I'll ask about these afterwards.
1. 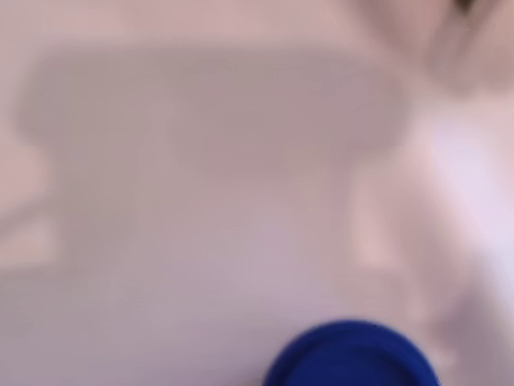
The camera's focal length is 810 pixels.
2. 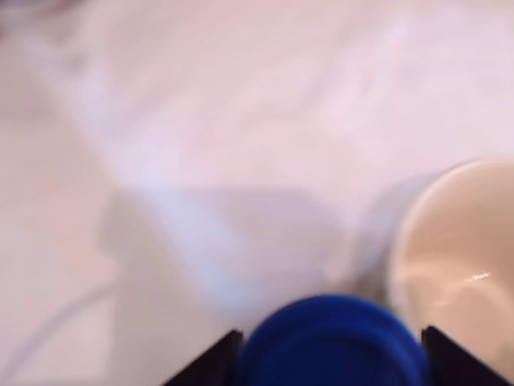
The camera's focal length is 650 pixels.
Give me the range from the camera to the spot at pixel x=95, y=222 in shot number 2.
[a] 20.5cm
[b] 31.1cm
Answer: b
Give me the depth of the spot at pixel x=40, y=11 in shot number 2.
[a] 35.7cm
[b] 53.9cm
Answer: a
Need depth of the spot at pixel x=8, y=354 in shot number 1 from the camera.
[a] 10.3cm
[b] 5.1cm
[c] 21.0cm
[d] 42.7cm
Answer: c
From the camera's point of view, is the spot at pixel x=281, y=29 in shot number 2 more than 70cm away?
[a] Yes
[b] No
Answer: b
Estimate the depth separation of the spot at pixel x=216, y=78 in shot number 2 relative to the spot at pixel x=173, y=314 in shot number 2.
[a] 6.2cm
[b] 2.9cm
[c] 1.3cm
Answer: a
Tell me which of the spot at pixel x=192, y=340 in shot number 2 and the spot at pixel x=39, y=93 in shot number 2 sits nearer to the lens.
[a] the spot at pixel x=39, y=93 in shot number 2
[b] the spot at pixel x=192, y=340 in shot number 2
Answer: b
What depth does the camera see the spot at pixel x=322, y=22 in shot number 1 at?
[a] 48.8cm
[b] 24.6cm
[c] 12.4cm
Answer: b
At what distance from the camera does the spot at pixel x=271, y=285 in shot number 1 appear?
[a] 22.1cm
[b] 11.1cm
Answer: a
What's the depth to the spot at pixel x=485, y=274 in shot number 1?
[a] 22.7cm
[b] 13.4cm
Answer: a
